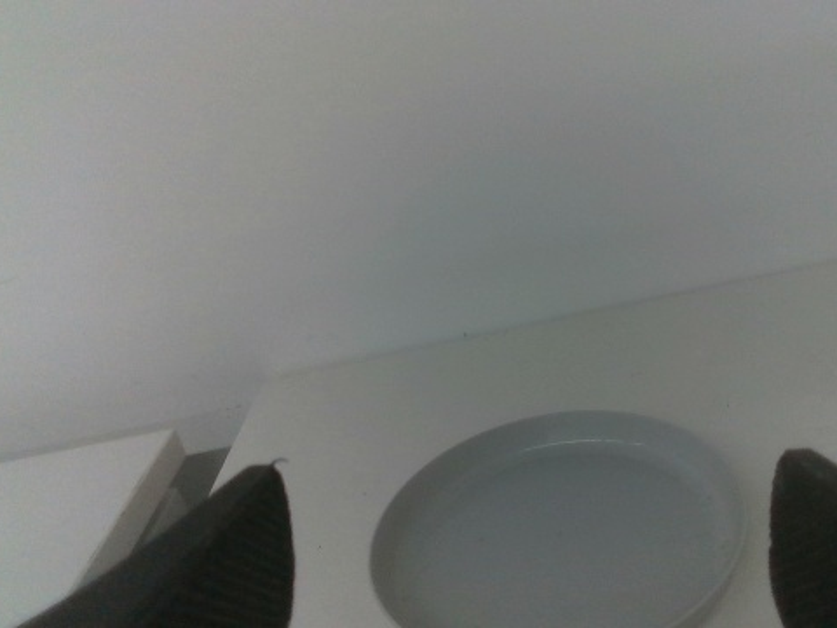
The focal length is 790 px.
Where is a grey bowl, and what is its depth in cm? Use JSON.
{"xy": [557, 522], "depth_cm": 41.8}
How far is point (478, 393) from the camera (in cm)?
57.0
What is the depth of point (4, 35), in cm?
54.4
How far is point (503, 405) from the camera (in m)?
0.547
